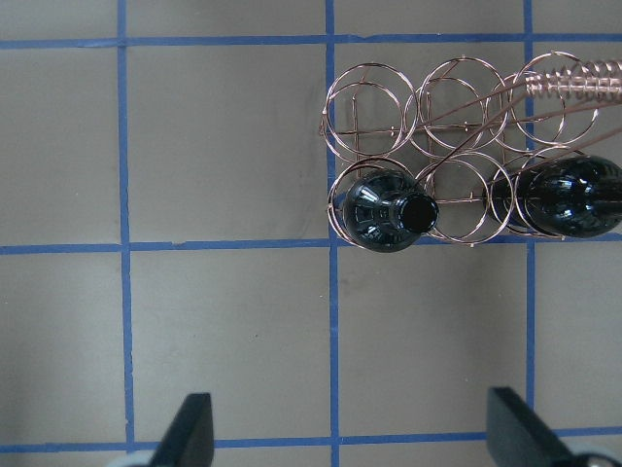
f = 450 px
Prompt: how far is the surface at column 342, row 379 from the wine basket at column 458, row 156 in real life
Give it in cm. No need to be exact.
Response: approx. 30 cm

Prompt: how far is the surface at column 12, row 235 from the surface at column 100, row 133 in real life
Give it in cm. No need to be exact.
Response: approx. 16 cm

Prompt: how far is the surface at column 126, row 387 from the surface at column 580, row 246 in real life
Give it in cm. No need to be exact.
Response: approx. 57 cm

